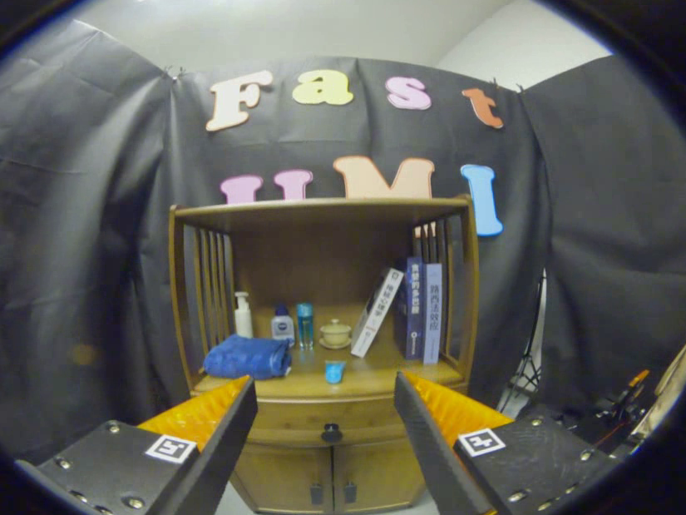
Q1. between the small wooden cabinet near (327, 456) and the tripod stand near (530, 382) which is further from camera
Return JSON.
A1. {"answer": "tripod stand"}

Q2. How far does the countertop near (369, 377) lie from the point of view of this shot? Answer in inches. Round it. Return JSON.
A2. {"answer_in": 20}

Q3. How far does the folded blue towel near (248, 357) lie from the point of view of this shot? Answer in inches. Round it. Return JSON.
A3. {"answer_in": 19}

